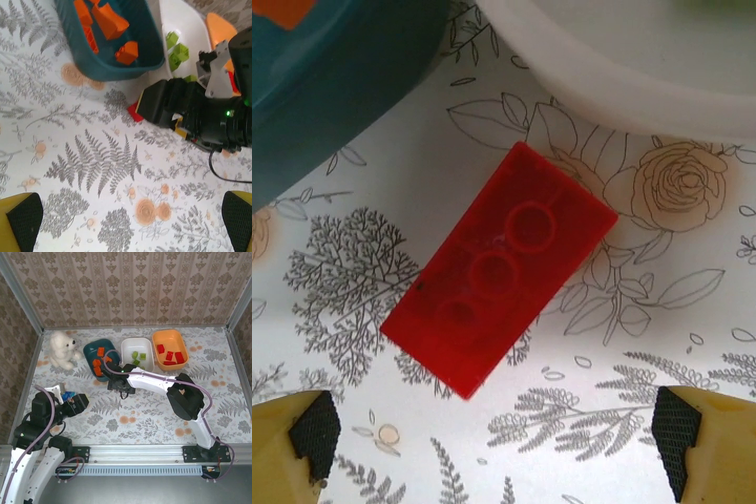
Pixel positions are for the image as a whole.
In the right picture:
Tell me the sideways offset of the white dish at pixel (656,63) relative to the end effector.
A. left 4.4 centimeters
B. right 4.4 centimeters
B
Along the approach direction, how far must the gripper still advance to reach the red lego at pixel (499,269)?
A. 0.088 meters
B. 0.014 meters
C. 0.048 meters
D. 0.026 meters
D
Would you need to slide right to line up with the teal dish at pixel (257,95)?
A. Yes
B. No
B
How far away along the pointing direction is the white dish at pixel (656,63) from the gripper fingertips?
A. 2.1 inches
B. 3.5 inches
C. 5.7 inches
A
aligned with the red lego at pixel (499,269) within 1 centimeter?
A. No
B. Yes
A
